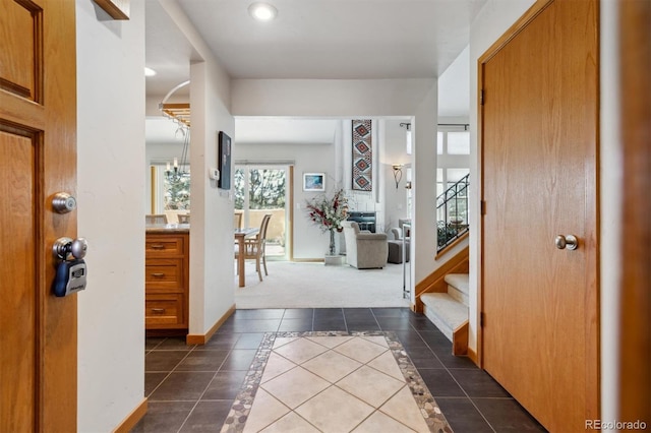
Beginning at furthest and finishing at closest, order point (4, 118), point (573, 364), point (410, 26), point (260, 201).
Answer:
point (260, 201), point (410, 26), point (573, 364), point (4, 118)

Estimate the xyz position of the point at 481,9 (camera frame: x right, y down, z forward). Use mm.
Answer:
(1055, -1399, 2037)

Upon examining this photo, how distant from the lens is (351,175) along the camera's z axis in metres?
7.20

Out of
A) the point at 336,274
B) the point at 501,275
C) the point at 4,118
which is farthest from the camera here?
the point at 336,274

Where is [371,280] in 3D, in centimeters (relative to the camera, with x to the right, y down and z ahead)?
(71, 98, 465)

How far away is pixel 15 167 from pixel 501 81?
2.17 metres

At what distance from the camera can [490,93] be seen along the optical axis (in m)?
1.91

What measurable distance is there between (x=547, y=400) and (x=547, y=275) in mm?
583

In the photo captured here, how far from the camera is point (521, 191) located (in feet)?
5.27

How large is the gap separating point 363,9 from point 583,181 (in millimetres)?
1712

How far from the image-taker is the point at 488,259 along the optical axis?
1.93m

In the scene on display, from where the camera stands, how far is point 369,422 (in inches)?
58.5

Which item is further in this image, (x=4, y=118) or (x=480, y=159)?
(x=480, y=159)

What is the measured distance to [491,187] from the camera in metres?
1.90

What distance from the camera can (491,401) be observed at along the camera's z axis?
1.65m

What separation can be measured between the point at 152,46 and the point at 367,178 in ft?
18.3

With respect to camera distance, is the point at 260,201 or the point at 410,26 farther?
the point at 260,201

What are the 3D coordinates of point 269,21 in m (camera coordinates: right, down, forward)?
(-0.41, -1.41, 2.19)

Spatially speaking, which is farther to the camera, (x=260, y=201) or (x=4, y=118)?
(x=260, y=201)

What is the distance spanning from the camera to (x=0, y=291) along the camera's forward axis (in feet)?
2.01

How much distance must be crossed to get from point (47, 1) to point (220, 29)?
1826mm

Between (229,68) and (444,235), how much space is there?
3177mm

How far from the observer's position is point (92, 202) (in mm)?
1196
